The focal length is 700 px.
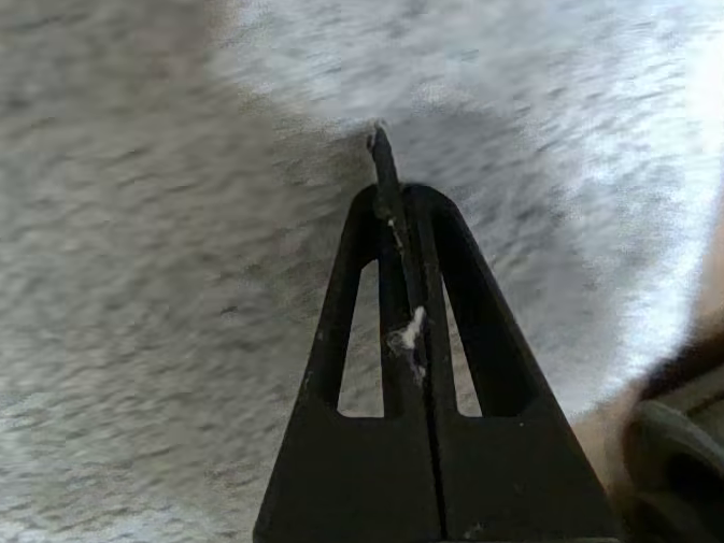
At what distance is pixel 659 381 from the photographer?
0.22 m

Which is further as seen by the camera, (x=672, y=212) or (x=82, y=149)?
(x=672, y=212)

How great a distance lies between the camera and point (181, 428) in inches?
5.78

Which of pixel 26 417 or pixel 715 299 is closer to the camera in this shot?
pixel 26 417

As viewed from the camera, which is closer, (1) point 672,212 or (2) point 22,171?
(2) point 22,171

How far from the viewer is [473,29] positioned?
107 millimetres

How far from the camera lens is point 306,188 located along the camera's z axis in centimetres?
11.6

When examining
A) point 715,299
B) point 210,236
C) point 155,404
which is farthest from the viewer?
point 715,299

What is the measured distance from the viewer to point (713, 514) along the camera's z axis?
0.630 feet

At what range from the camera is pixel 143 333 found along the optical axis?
0.13 meters

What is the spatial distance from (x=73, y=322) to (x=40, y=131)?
1.46 inches

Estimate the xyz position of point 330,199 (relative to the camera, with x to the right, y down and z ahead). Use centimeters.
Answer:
(-0.5, -1.2, 11.9)

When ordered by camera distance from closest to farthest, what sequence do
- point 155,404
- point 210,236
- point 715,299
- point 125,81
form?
point 125,81
point 210,236
point 155,404
point 715,299

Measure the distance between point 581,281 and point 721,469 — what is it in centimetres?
6.8

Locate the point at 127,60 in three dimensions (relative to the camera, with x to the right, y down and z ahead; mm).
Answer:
(-33, -29, 95)

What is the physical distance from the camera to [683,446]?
0.19m

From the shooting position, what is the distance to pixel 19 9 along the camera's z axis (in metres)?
0.09

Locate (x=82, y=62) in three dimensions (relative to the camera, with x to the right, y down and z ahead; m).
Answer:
(-0.038, -0.029, 0.094)

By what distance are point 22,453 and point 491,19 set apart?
119mm

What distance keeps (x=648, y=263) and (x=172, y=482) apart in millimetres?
116

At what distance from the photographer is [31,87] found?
3.69 inches

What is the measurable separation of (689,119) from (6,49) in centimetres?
11.9

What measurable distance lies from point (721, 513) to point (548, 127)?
0.13m
